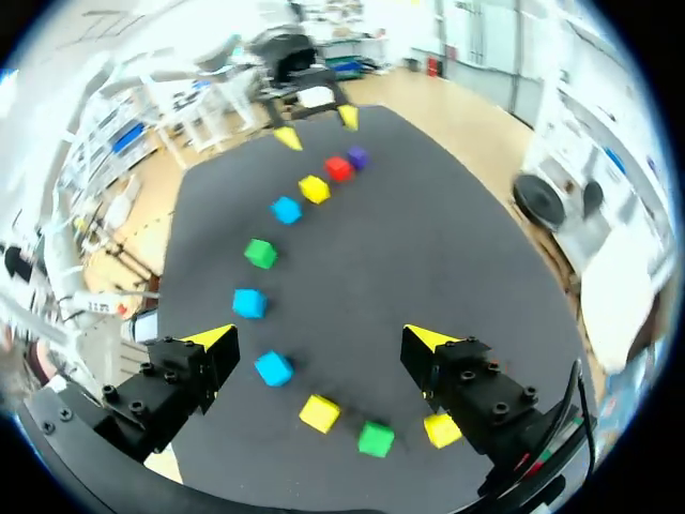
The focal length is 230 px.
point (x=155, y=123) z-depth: 2.715 m.
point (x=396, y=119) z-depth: 0.549 m.
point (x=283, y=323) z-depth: 0.290 m.
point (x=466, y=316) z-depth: 0.251 m.
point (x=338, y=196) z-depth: 0.405 m.
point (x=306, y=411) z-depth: 0.196 m.
